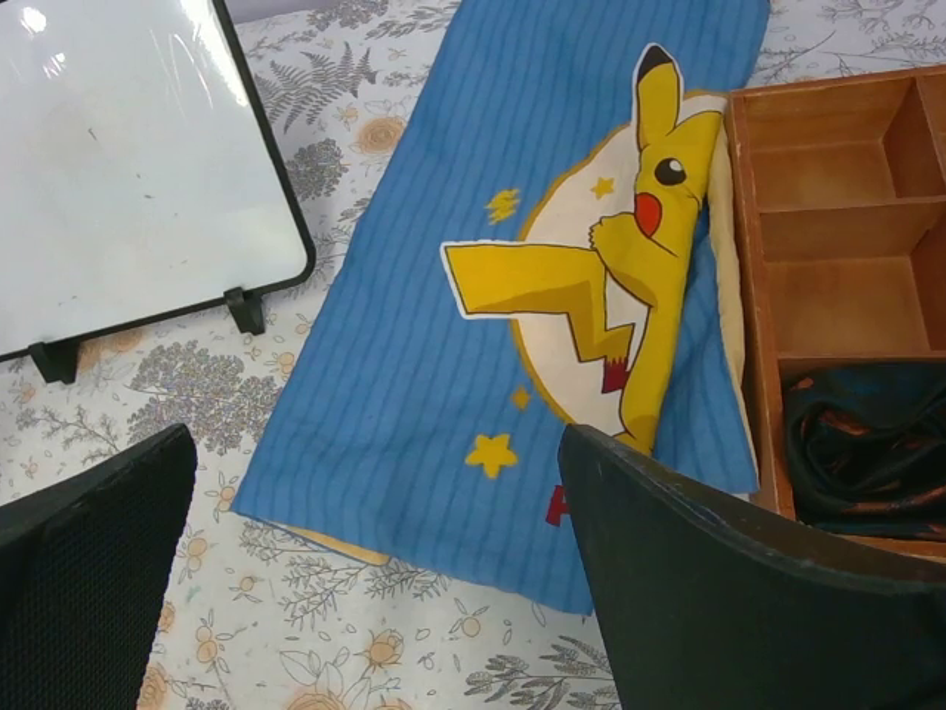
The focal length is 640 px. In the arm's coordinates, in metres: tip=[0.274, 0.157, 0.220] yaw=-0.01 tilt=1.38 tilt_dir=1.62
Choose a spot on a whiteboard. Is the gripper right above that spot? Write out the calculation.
Whiteboard: pixel (39, 133)
Where the gripper would land: (501, 580)
Error right in the image: about -0.243 m
Error up in the image: about 0.256 m
Image right, in the arm's axes = (cos(yaw), sin(yaw)) = (cos(-0.01), sin(-0.01)) = (1.000, -0.010)
Image up, in the arm's axes = (-sin(yaw), cos(yaw)) = (0.010, 1.000)
Move = error right * image right + error up * image up = -0.243 * (1.000, -0.010) + 0.256 * (0.010, 1.000) = (-0.240, 0.258) m
New position = tip + move = (0.274, 0.157) + (-0.240, 0.258) = (0.034, 0.415) m
Distance to move = sqrt((-0.240)^2 + 0.258^2) = 0.352 m
Lined up (within 0.02 m)? 0.352 >= 0.02, so no
